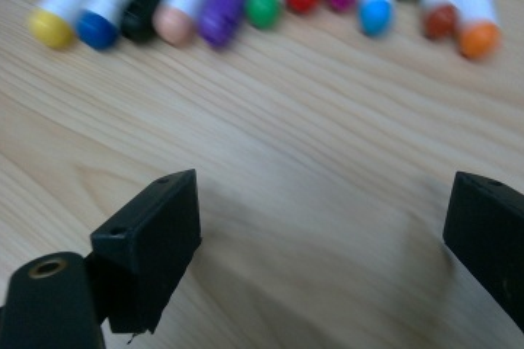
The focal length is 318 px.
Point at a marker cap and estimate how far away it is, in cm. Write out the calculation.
Location: (223, 16)
Edge pixels: (198, 24), (239, 24)
Size in the image = 239 − 198 = 41 px
True size ≈ 1.8 cm
Depth = focal length × true size / size in the image = 318 × 1.8 / 41 = 14.0 cm
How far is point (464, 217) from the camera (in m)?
0.082
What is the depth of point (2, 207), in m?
0.109
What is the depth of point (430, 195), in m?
0.112
